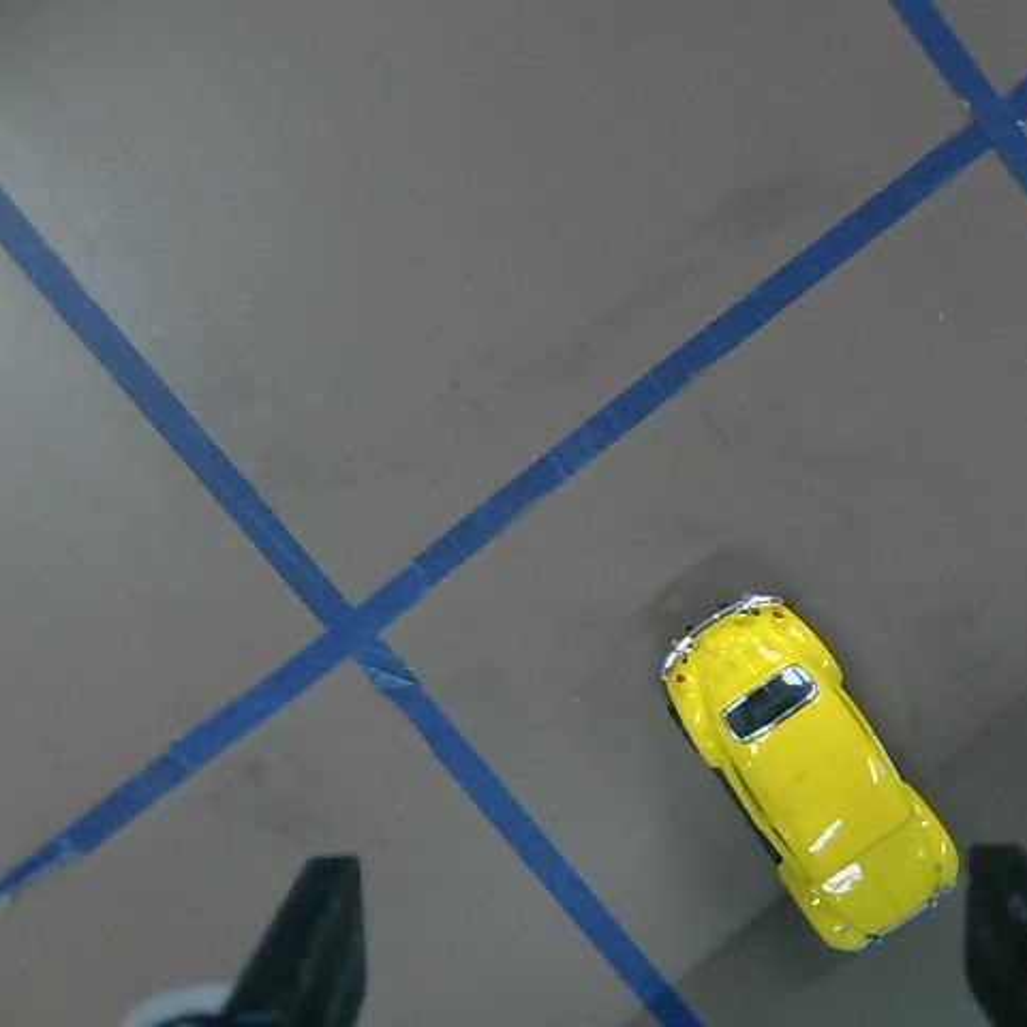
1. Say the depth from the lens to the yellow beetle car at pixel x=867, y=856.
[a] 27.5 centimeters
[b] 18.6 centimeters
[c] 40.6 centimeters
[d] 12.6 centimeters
[a]
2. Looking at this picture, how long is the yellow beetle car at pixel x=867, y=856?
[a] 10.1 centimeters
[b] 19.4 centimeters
[a]
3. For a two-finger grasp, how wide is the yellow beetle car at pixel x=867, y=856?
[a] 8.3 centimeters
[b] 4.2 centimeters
[b]
